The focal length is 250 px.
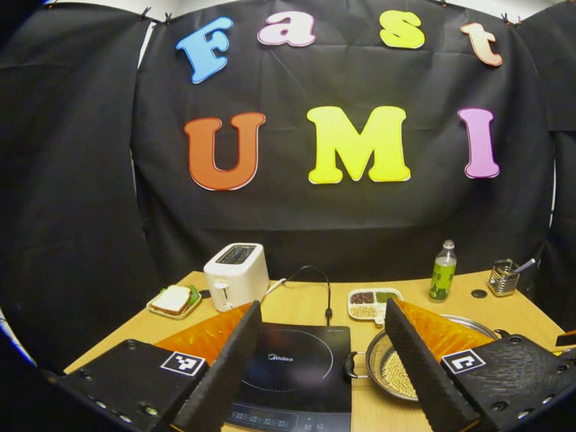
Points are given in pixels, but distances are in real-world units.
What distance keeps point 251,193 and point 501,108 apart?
101.6 cm

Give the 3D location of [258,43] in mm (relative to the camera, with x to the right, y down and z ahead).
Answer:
(-150, -733, 715)

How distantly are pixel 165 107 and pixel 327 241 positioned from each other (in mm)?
872

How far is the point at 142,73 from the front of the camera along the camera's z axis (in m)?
0.806

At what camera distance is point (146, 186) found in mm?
884

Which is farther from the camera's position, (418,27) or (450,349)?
(418,27)

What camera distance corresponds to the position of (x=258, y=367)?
1.180 ft

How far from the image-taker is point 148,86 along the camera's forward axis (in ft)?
2.670

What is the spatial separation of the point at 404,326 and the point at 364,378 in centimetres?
36.4

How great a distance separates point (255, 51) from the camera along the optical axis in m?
0.725

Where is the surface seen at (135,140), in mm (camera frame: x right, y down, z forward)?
(-671, -344, 861)

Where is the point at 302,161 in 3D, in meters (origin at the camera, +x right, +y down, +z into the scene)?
(0.045, -0.202, 0.784)

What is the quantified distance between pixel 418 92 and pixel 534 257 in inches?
33.46

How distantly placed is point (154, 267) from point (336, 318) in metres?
0.783

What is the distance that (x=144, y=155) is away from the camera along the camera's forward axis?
34.02 inches

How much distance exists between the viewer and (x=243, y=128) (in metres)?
0.791

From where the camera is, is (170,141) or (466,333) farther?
(170,141)

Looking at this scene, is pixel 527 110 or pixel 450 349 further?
pixel 527 110

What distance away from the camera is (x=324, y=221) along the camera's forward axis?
2.639ft

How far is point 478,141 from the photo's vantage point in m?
0.626

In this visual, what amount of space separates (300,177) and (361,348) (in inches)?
23.52
